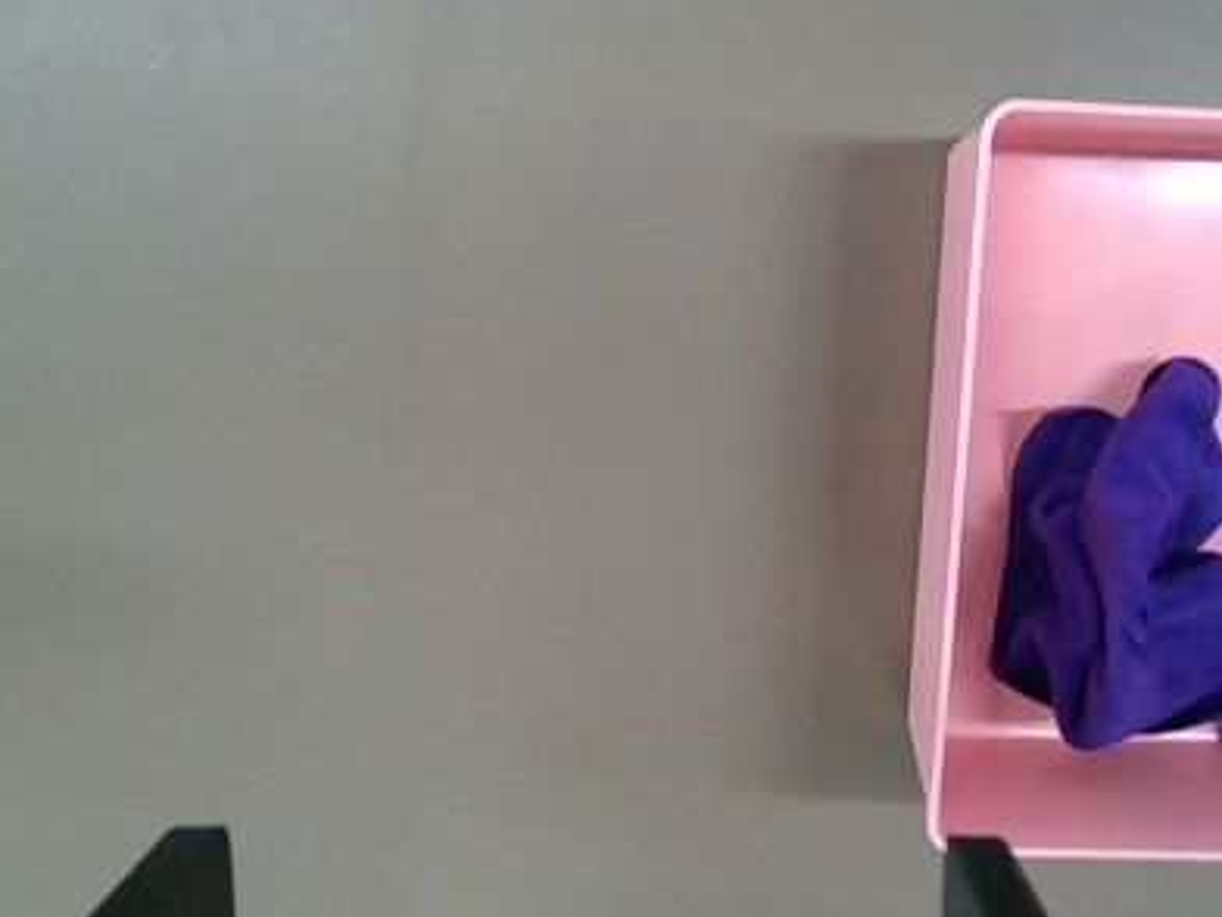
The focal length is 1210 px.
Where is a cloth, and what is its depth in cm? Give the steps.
Pixel: (1123, 572)
Opposite edges: (1107, 412), (1132, 739)
Size in the image = sqrt((1132 - 1107)^2 + (739 - 412)^2) = 328 px
Real size: about 15.3 cm
Depth = focal length * real size / size in the image = 1210 * 15.3 / 328 = 56.4 cm
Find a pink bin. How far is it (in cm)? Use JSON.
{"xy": [939, 481], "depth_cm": 55.4}
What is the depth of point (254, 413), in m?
0.591
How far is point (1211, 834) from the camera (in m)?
0.535
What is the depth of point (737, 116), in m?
0.567
